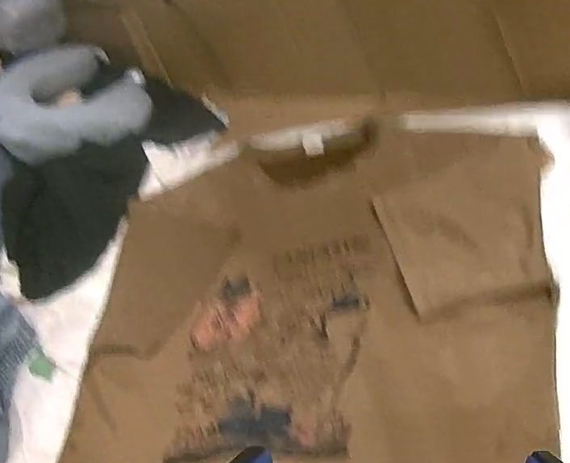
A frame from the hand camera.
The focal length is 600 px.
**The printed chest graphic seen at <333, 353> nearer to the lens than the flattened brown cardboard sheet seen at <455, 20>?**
Yes

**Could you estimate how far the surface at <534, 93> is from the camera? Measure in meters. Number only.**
0.711

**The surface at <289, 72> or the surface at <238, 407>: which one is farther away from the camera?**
surface at <289, 72>

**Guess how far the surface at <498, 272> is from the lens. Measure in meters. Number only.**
0.531

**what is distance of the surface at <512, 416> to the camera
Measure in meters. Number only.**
0.438

